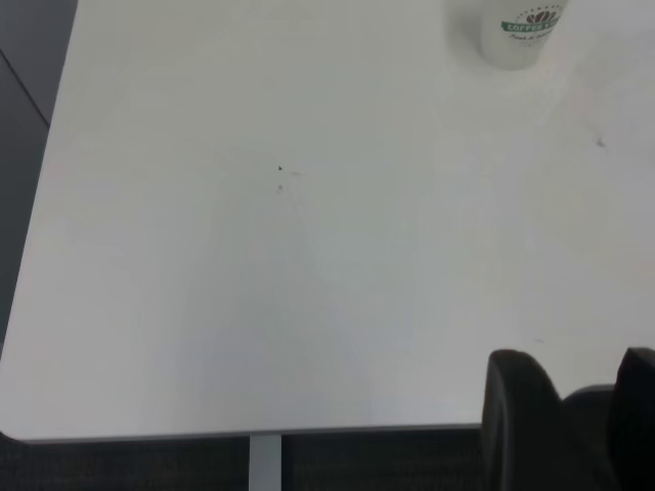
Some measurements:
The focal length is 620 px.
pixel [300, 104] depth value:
60.0 centimetres
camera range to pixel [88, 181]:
56.5 centimetres
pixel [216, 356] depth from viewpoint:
48.9 centimetres
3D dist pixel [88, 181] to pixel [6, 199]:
31.4 centimetres
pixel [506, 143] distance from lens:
57.5 centimetres
